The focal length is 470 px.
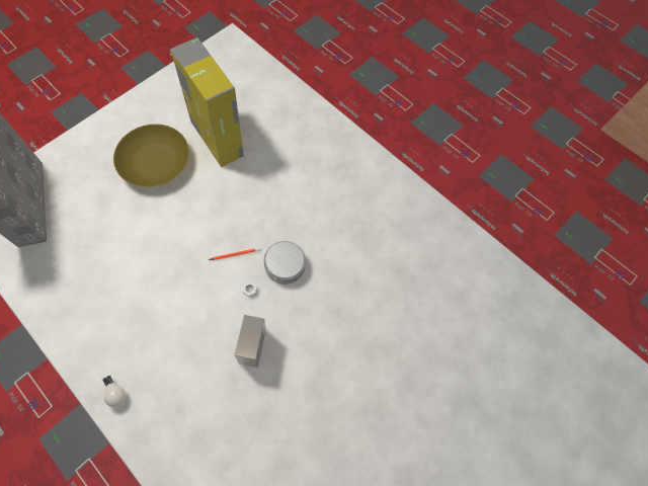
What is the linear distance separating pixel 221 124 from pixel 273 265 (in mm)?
303

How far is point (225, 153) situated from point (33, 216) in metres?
0.412

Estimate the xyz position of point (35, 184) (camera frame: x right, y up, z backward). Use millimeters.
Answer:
(-614, 125, -957)

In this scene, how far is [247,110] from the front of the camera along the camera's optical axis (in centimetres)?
112.3

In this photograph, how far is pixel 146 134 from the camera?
1.052 m

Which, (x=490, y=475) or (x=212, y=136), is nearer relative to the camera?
(x=490, y=475)

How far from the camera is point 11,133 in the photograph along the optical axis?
2.927 ft

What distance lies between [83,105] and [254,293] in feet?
5.406

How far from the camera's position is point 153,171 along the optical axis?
1.032 metres

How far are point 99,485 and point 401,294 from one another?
1229 mm

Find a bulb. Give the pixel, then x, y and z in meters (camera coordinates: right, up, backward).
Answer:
(113, 393), at (-0.374, -0.268, -0.809)

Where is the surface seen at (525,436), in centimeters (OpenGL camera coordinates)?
(36.4, -35.1, -88.0)

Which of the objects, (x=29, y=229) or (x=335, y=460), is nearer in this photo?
(x=335, y=460)

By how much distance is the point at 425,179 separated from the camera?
204.2cm

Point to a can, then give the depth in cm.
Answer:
(285, 262), 93.8 cm

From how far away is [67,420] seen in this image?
154.1 cm

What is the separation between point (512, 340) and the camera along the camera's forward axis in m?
0.950

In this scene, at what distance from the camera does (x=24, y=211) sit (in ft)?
2.871
